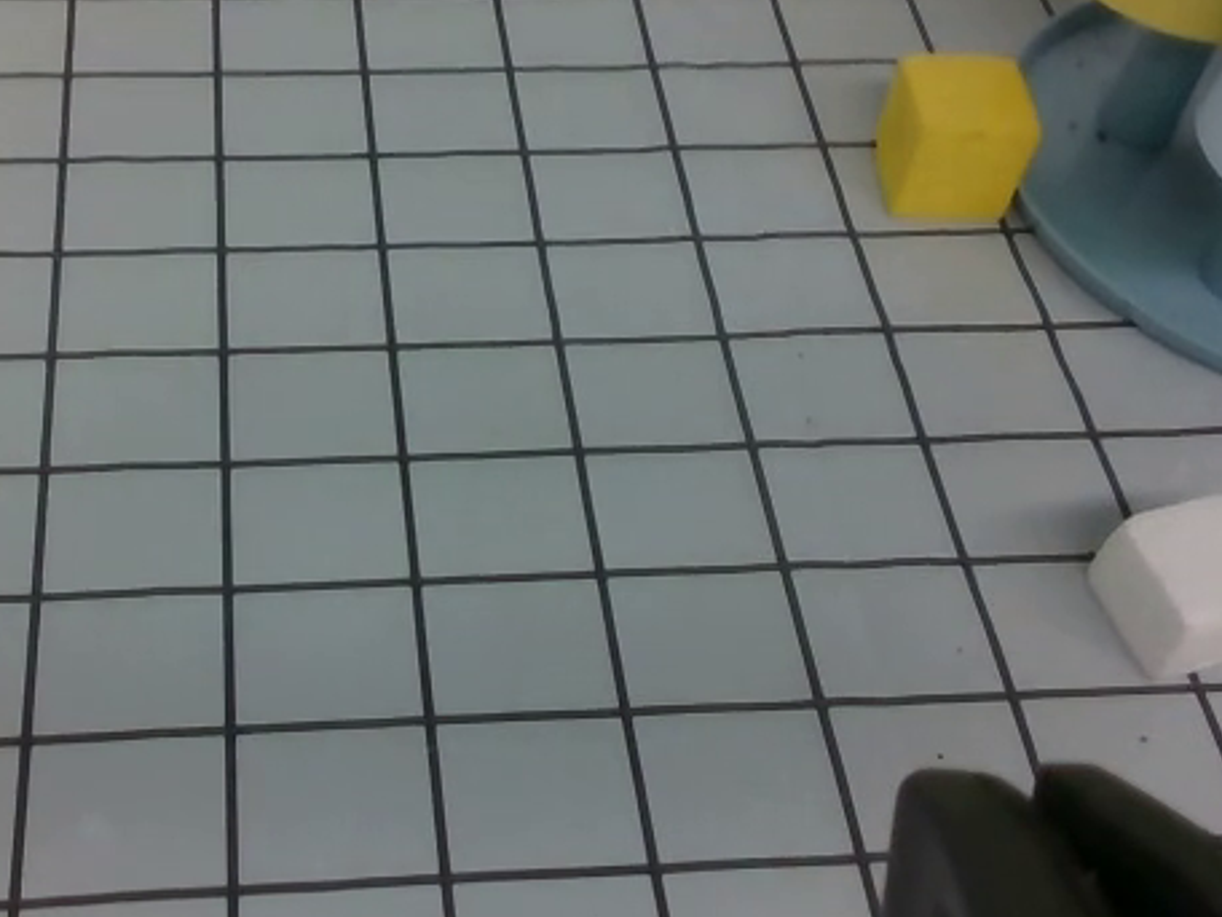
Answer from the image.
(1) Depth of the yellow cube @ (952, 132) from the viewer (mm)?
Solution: From where the picture was taken, the yellow cube @ (952, 132) is about 530 millimetres away.
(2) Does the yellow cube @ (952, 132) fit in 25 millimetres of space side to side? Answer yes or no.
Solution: No.
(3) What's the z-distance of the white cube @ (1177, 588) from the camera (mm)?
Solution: Judging by eye, the white cube @ (1177, 588) is 435 millimetres from the camera.
